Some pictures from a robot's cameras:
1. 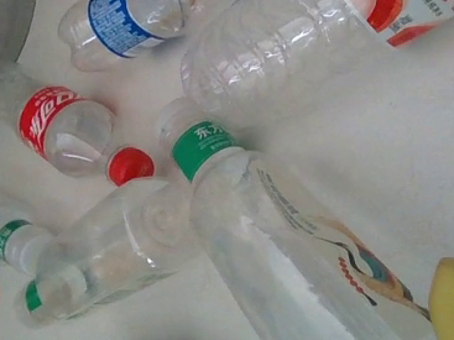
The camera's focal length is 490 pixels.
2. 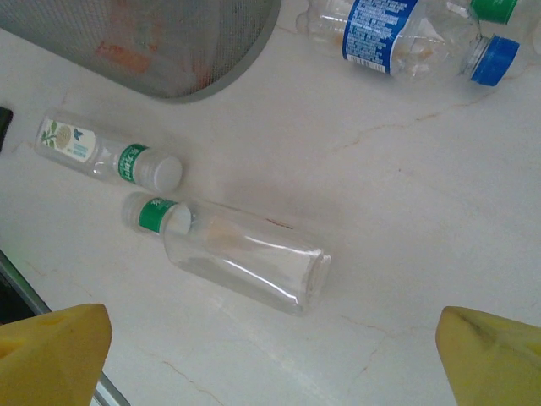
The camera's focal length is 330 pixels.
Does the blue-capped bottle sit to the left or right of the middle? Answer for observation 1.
Left.
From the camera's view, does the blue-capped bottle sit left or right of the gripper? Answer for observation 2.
Right.
